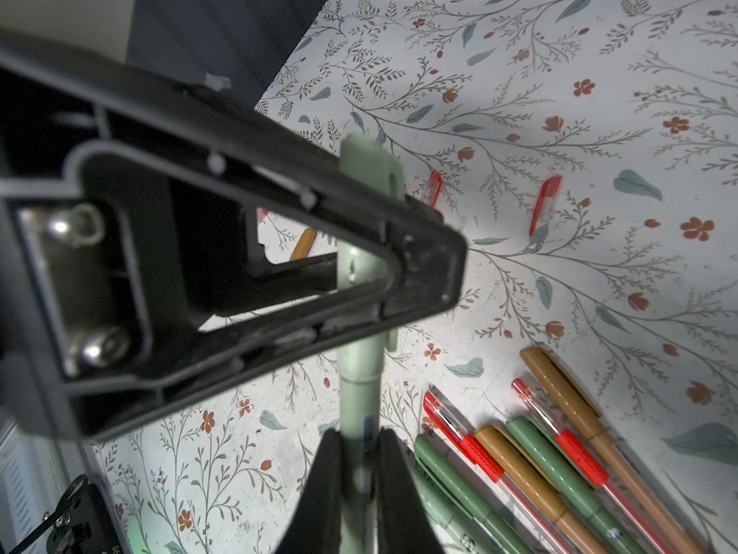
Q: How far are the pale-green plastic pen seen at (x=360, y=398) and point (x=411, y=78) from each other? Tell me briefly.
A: 36.7 cm or so.
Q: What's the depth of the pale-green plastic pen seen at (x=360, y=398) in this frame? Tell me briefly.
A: 7.8 cm or so.
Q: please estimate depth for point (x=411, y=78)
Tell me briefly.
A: Roughly 35.2 cm from the viewpoint.
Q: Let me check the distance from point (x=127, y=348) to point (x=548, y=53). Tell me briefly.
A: About 38.5 cm.
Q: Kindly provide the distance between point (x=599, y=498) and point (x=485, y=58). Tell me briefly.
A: I'd say 35.9 cm.
